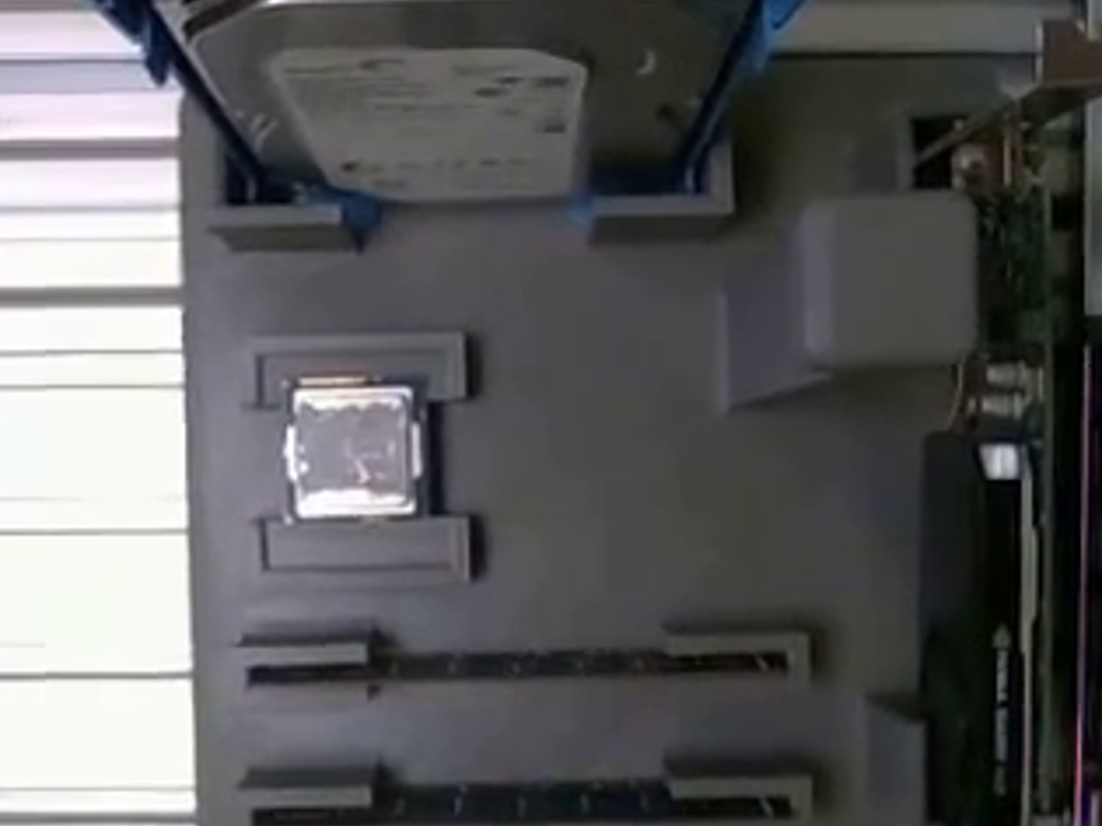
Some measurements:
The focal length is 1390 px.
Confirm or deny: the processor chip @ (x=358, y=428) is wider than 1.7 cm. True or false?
true
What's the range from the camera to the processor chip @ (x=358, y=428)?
about 0.351 m
